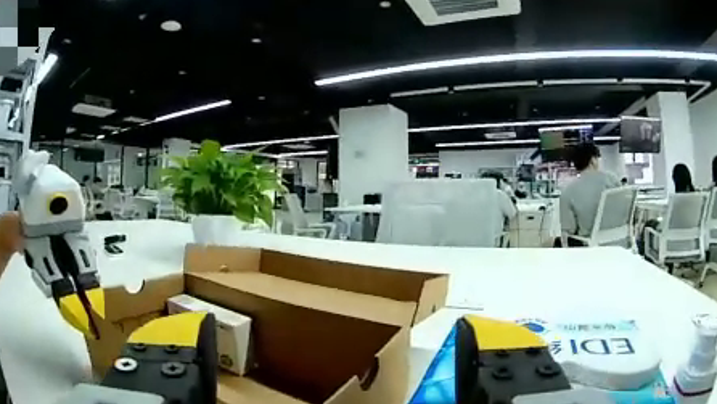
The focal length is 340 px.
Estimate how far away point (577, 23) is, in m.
2.53
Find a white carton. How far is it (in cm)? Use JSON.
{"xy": [230, 324], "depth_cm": 30.6}
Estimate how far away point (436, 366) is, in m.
0.15
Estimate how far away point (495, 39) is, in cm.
318.8
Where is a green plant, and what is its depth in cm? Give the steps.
Location: (213, 182)
Edges: (210, 214), (233, 154)
Span in the image = √((233 - 210)² + (214 - 154)²) = 64 px
True span ≈ 17.9 cm
Depth = focal length × true span / span in the image = 340 × 17.9 / 64 = 95.1 cm
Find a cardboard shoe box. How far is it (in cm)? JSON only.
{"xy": [317, 332], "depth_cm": 28.9}
